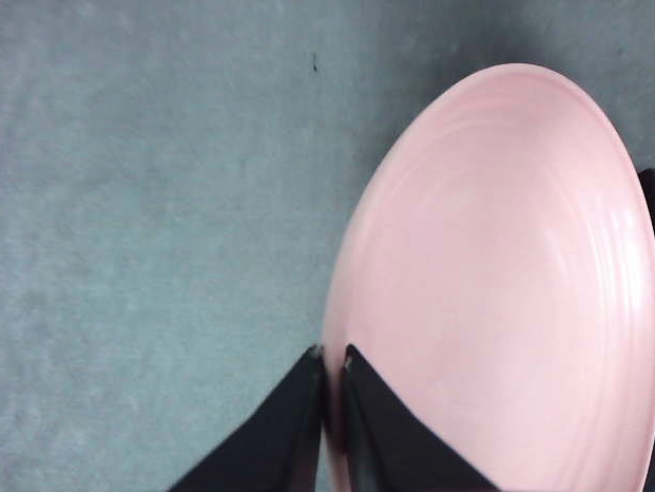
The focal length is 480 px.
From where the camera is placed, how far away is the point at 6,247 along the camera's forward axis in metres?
0.430

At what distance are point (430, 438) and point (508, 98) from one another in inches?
5.32

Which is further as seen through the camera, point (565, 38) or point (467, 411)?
point (565, 38)

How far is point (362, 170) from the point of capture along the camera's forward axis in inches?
15.30

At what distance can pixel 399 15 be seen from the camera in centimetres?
39.8

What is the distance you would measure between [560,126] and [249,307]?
270mm

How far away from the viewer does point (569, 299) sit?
8.70 inches

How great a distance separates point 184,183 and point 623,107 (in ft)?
1.164

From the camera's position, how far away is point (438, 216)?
6.95 inches

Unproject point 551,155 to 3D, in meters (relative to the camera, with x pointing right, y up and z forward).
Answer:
(0.093, 0.037, 0.198)

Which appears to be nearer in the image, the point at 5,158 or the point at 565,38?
the point at 565,38

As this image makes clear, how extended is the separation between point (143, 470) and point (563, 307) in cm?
34.0

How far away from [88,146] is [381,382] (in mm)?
415

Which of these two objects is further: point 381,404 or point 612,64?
point 612,64

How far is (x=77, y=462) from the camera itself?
396 mm

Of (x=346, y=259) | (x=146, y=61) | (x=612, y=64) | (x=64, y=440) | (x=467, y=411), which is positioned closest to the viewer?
(x=346, y=259)

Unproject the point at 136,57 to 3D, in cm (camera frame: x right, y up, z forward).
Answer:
(-17.0, 16.8, 43.2)

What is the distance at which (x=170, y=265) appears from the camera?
404 millimetres

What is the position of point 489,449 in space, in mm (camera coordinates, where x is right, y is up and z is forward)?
(63, -78, 185)

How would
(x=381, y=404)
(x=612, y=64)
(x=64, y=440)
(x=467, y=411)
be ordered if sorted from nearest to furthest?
(x=381, y=404) → (x=467, y=411) → (x=612, y=64) → (x=64, y=440)

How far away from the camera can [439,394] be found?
0.170m

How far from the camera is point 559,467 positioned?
21.4 centimetres

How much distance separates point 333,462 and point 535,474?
13.4cm
